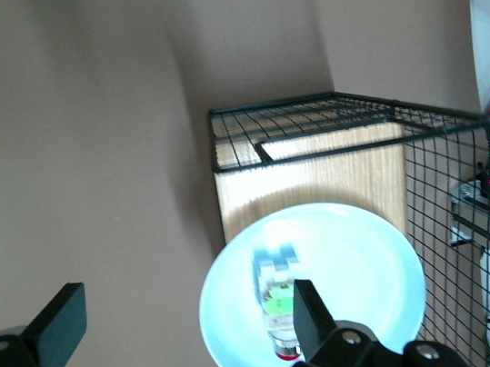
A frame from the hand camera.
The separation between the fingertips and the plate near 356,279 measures 196 mm.
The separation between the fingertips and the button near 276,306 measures 134 mm.
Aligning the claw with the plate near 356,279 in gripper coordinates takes 133 mm to the right and 56 mm down.
